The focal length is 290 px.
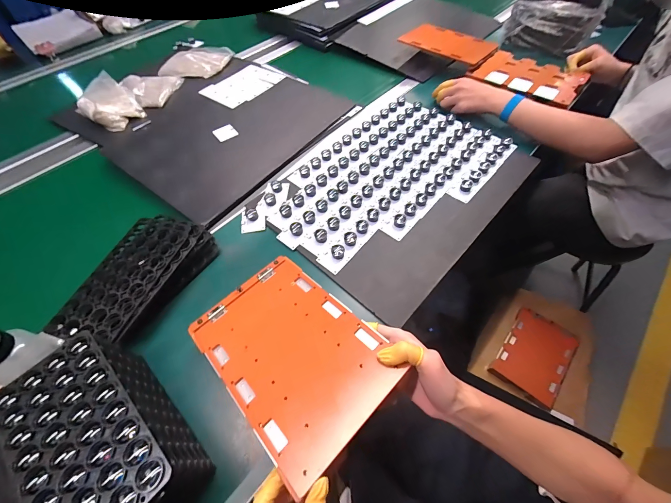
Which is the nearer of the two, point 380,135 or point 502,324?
point 380,135

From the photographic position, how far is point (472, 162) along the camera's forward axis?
1.936 feet

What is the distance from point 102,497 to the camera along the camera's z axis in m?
0.243

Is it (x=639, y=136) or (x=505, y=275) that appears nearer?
(x=639, y=136)

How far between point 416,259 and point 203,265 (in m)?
0.356

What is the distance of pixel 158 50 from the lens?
1.153 metres

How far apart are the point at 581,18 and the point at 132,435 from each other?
3.899 ft

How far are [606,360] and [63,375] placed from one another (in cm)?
155.0

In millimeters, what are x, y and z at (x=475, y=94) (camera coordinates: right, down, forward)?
(311, -348, 642)

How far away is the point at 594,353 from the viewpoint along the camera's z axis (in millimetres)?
1052

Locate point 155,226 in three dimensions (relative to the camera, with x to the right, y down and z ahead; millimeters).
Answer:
(-295, -40, 475)

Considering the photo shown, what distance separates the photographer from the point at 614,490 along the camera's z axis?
12.16 inches

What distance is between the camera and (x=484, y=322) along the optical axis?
0.971 meters

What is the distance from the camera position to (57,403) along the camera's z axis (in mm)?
286

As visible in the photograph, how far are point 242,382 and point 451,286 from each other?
0.864 m

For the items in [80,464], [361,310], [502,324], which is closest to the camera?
[80,464]

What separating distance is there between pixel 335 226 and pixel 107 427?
15.09 inches

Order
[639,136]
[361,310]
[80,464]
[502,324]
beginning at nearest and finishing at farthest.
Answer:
[80,464] < [361,310] < [639,136] < [502,324]

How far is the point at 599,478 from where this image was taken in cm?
31.5

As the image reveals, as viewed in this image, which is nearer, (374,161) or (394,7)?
(374,161)

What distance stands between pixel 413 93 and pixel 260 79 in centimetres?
44.3

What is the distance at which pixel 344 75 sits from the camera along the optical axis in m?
0.911

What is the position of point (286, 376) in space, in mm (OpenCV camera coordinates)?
(-55, 140, 325)
